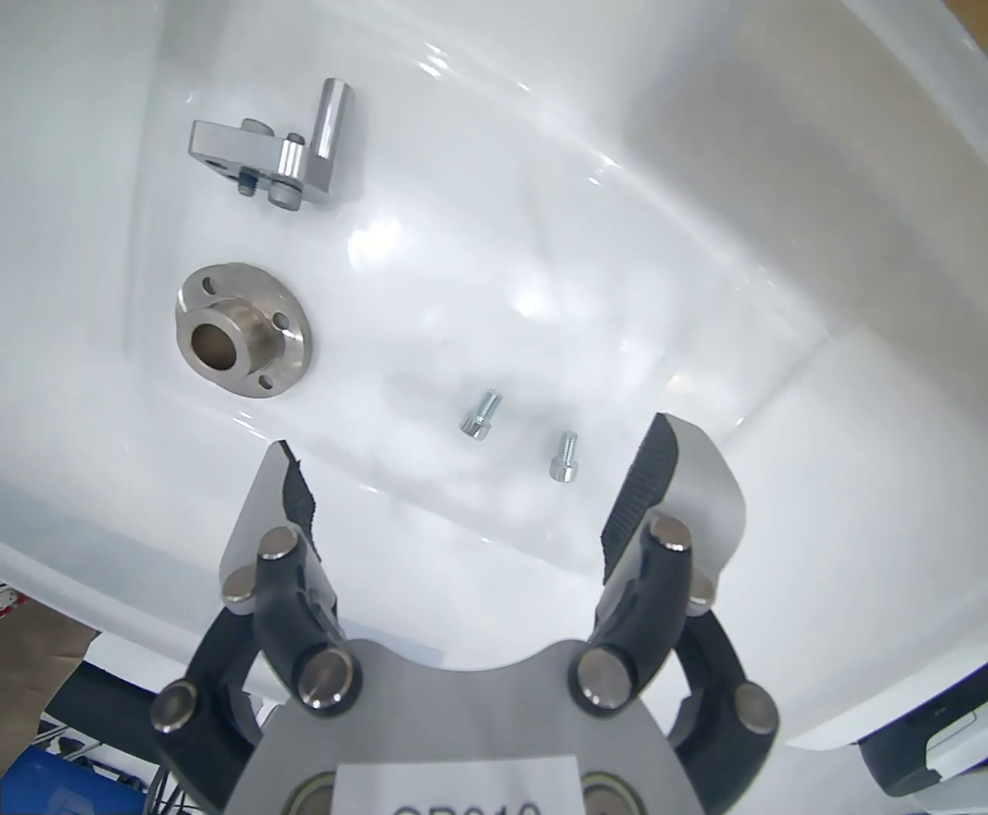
(1) Is the flanged bushing thinner than 6.7 centimetres in width? Yes or no?
Solution: Yes
(2) Down or up: in the picture, where is the flanged bushing compared with the pin?
Solution: Down
(3) With the wrist camera held in place, toward which side should the pin be moved to centre it horizontally in the image?
Solution: Right
(4) The camera is staying still. Which way should the flanged bushing move so it's centred from side to side in the photo?
Solution: Right
